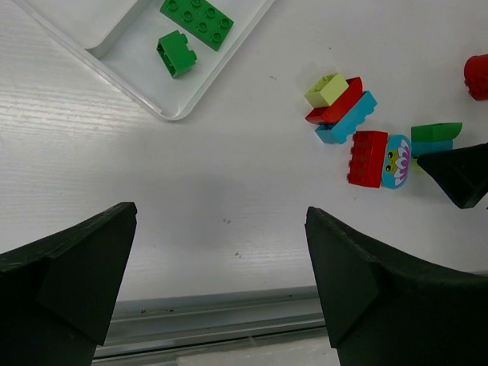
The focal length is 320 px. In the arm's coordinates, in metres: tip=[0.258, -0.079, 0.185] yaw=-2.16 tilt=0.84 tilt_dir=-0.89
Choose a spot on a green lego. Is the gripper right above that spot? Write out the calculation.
Green lego: at (184, 6)
Going straight down, the gripper lands at: (171, 178)
Error right in the picture ≈ 0.012 m
Error up in the picture ≈ 0.161 m
Picture right, in the arm's axes = (cos(yaw), sin(yaw)) = (cos(-2.16), sin(-2.16)) = (-0.556, -0.831)
Picture up, in the arm's axes = (-sin(yaw), cos(yaw)) = (0.831, -0.556)
Move = error right × picture right + error up × picture up = 0.012 × (-0.556, -0.831) + 0.161 × (0.831, -0.556) = (0.127, -0.099) m
New position = tip + move = (0.258, -0.079) + (0.127, -0.099) = (0.385, -0.178) m
Distance to move = √(0.127² + (-0.099)²) = 0.161 m
Lined up (within 0.02 m)? 0.161 ≥ 0.02, so no
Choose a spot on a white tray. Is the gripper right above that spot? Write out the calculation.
White tray: at (111, 23)
Going straight down, the gripper lands at: (171, 178)
Error right in the picture ≈ -0.053 m
Error up in the picture ≈ 0.142 m
Picture right, in the arm's axes = (cos(yaw), sin(yaw)) = (cos(-2.16), sin(-2.16)) = (-0.556, -0.831)
Picture up, in the arm's axes = (-sin(yaw), cos(yaw)) = (0.831, -0.556)
Move = error right × picture right + error up × picture up = -0.053 × (-0.556, -0.831) + 0.142 × (0.831, -0.556) = (0.147, -0.035) m
New position = tip + move = (0.258, -0.079) + (0.147, -0.035) = (0.405, -0.114) m
Distance to move = √(0.147² + (-0.035)²) = 0.151 m
Lined up (within 0.02 m)? 0.151 ≥ 0.02, so no
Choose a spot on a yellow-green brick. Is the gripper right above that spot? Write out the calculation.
Yellow-green brick: at (332, 86)
Going straight down, the gripper lands at: (171, 178)
Error right in the picture ≈ 0.159 m
Error up in the picture ≈ 0.094 m
Picture right, in the arm's axes = (cos(yaw), sin(yaw)) = (cos(-2.16), sin(-2.16)) = (-0.556, -0.831)
Picture up, in the arm's axes = (-sin(yaw), cos(yaw)) = (0.831, -0.556)
Move = error right × picture right + error up × picture up = 0.159 × (-0.556, -0.831) + 0.094 × (0.831, -0.556) = (-0.010, -0.184) m
New position = tip + move = (0.258, -0.079) + (-0.010, -0.184) = (0.248, -0.263) m
Distance to move = √((-0.010)² + (-0.184)²) = 0.184 m
Lined up (within 0.02 m)? 0.184 ≥ 0.02, so no
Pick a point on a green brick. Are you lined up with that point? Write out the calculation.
Green brick: at (438, 131)
Going straight down, the gripper lands at: (171, 178)
Error right in the picture ≈ 0.310 m
Error up in the picture ≈ 0.051 m
Picture right, in the arm's axes = (cos(yaw), sin(yaw)) = (cos(-2.16), sin(-2.16)) = (-0.556, -0.831)
Picture up, in the arm's axes = (-sin(yaw), cos(yaw)) = (0.831, -0.556)
Move = error right × picture right + error up × picture up = 0.310 × (-0.556, -0.831) + 0.051 × (0.831, -0.556) = (-0.130, -0.286) m
New position = tip + move = (0.258, -0.079) + (-0.130, -0.286) = (0.128, -0.365) m
Distance to move = √((-0.130)² + (-0.286)²) = 0.314 m
Lined up (within 0.02 m)? 0.314 ≥ 0.02, so no
